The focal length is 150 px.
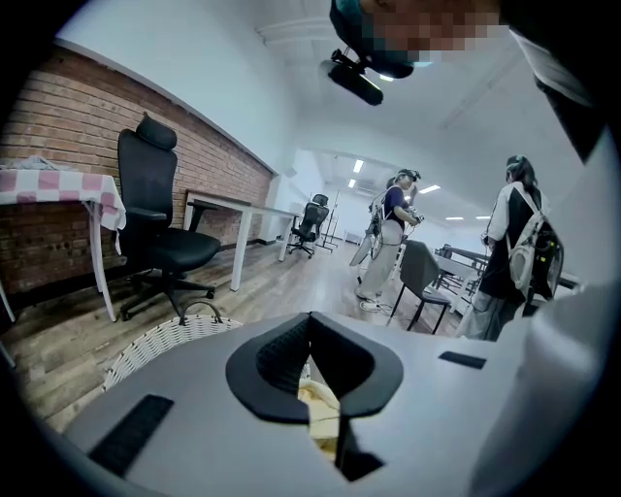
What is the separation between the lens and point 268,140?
1.805 m

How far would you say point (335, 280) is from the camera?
1.962 metres

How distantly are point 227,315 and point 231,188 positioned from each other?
4.932 ft

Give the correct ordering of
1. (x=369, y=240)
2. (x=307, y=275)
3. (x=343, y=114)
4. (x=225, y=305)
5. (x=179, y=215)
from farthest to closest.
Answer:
(x=343, y=114), (x=307, y=275), (x=369, y=240), (x=179, y=215), (x=225, y=305)

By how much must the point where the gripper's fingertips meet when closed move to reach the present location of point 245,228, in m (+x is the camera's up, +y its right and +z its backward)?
(0.168, -0.465, -0.903)

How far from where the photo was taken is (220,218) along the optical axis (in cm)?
164.4

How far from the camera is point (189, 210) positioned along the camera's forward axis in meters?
1.137

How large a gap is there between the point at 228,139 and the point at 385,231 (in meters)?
1.938

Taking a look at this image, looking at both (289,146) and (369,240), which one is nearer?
(369,240)

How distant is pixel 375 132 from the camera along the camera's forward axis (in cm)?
211.6

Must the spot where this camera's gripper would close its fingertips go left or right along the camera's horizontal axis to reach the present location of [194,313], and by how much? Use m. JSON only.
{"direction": "left", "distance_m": 0.703}

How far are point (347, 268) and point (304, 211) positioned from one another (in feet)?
5.046

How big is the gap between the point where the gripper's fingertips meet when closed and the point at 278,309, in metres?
1.066

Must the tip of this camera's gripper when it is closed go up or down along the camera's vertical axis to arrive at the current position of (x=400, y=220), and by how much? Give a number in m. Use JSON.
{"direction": "up", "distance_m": 0.284}

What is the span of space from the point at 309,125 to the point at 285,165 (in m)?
0.926

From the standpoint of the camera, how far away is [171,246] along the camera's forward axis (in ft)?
1.824

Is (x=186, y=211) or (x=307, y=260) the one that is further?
(x=307, y=260)

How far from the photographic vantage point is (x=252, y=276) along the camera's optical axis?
1.440 m

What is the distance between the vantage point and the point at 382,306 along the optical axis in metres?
1.480

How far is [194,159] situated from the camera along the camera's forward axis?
1.035m

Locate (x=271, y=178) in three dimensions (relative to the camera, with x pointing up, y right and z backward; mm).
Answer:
(1213, -670, -2504)

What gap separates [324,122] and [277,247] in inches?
100.68

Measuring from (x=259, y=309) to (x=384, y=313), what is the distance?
123.6 cm

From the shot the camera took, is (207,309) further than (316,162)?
No

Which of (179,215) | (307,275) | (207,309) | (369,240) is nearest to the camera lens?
(207,309)

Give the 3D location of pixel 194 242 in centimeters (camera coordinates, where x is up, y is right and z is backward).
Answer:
(1.2, -64.6, -71.4)

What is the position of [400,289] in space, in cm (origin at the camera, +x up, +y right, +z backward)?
(-75.9, 153.8, -214.7)
